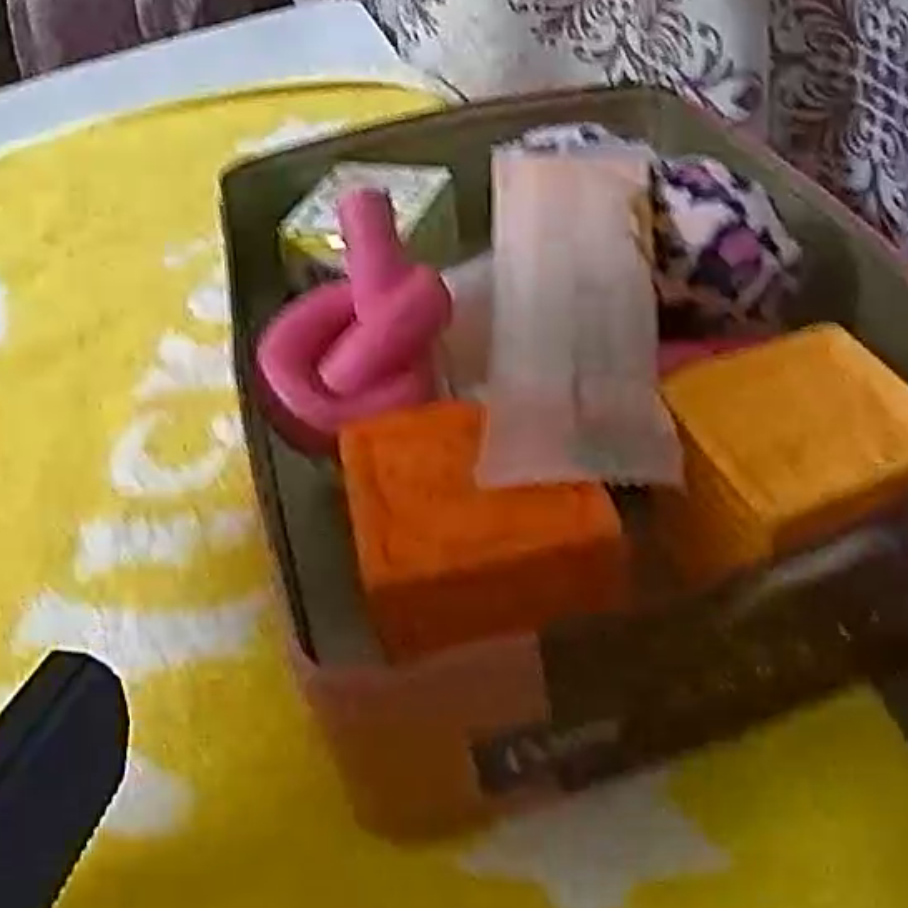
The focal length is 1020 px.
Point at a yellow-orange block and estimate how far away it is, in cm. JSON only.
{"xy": [804, 443], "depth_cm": 21.6}
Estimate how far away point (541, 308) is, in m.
0.238
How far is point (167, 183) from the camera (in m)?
0.484
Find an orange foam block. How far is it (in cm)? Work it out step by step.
Pixel: (479, 537)
Edge pixels: (355, 547), (605, 491)
Size in pixels = sqrt((605 - 355)^2 + (547 - 491)^2) = 256 px
Real size ≈ 5.2 cm
Distance from the camera = focal length * real size / size in pixels = 1020 * 5.2 / 256 = 20.7 cm
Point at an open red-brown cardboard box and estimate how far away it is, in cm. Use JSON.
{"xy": [705, 646], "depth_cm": 19.3}
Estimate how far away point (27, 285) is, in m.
0.416
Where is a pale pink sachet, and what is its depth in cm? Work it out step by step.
Pixel: (571, 326)
Edge pixels: (489, 312), (656, 312)
Size in pixels = 656 - 489 = 167 px
Real size ≈ 3.9 cm
Distance from the camera = focal length * real size / size in pixels = 1020 * 3.9 / 167 = 23.8 cm
